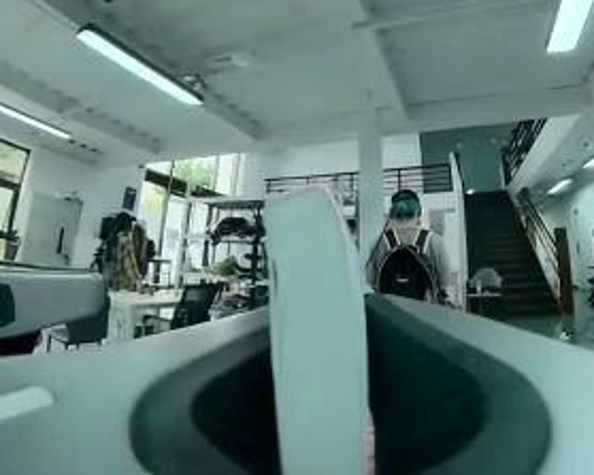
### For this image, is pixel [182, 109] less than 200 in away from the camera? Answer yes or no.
yes

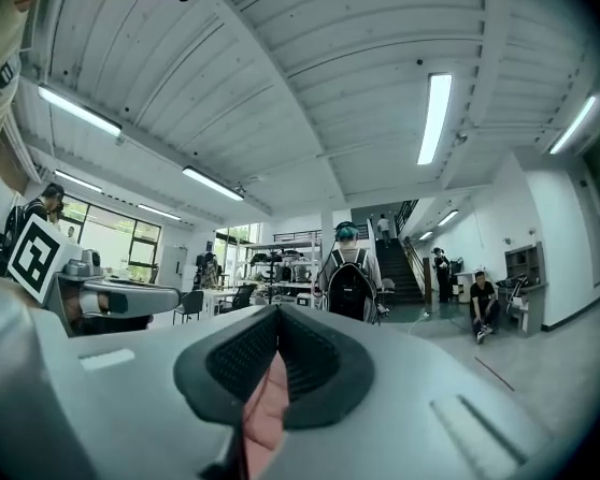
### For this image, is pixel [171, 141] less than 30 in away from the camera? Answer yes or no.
no

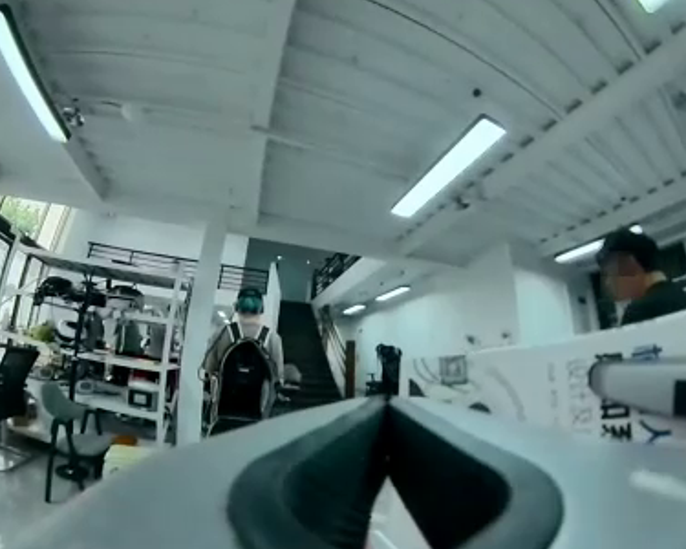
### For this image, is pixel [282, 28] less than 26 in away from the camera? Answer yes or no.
no

